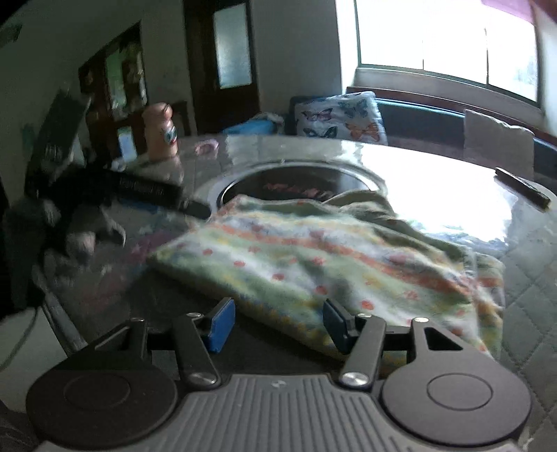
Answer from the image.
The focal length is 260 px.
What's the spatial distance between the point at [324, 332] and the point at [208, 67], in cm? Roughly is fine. roughly 316 cm
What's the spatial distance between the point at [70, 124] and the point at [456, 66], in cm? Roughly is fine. roughly 299 cm
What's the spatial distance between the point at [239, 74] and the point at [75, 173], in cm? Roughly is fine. roughly 290 cm
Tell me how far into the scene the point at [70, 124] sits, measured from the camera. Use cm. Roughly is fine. 13 cm or so.
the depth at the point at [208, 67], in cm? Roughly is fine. 241 cm from the camera.
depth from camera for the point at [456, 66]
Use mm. It's roughly 1681 mm from the lens.
